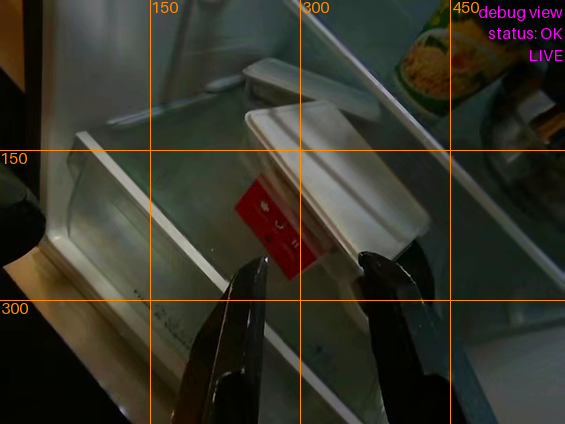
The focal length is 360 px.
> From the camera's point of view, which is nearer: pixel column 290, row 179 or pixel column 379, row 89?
Pixel column 379, row 89
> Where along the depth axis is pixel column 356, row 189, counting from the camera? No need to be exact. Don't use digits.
Thirty-five centimetres
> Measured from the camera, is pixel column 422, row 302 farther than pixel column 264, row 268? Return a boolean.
False
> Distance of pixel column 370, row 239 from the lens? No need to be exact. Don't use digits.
Thirty-two centimetres
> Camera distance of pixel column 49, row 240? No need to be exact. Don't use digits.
Fifty centimetres
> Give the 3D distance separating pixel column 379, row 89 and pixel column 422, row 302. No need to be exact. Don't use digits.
Twenty-two centimetres
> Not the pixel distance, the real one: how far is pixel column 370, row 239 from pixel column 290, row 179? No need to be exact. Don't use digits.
Nine centimetres
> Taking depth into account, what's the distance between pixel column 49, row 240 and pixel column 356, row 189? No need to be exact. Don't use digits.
Forty-four centimetres
